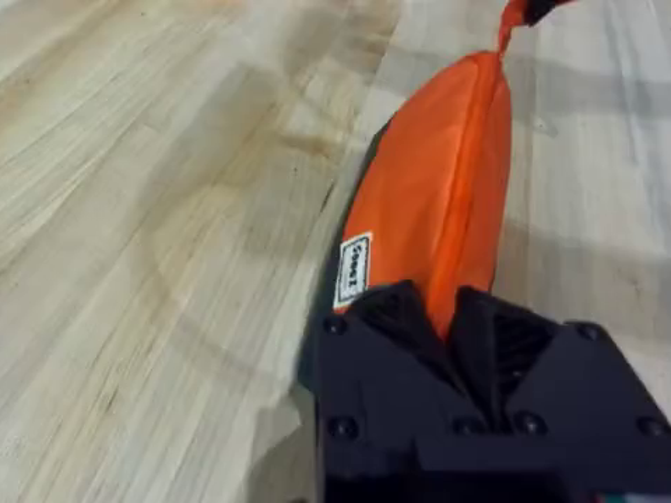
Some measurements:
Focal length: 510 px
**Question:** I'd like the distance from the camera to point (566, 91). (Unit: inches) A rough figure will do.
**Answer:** 19

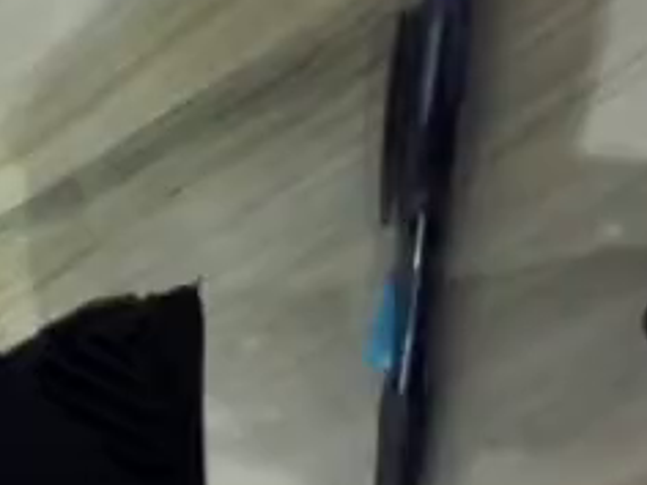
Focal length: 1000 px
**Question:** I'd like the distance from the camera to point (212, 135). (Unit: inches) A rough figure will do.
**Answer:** 9

